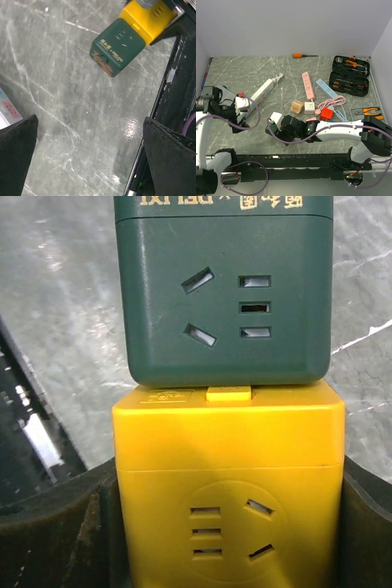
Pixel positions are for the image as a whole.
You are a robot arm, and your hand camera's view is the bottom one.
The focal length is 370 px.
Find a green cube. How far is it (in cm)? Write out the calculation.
Location: (225, 298)
Endpoints: (123, 306), (331, 288)
Size in pixels = √((331 - 123)² + (306 - 288)²) = 209 px
Physical size ≈ 5.4 cm
Distance = focal length × physical size / size in pixels = 370 × 5.4 / 209 = 9.6 cm
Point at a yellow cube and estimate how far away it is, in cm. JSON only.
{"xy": [229, 442], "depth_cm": 9.1}
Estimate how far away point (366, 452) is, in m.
0.201
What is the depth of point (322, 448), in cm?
9.2
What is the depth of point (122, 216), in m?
0.091
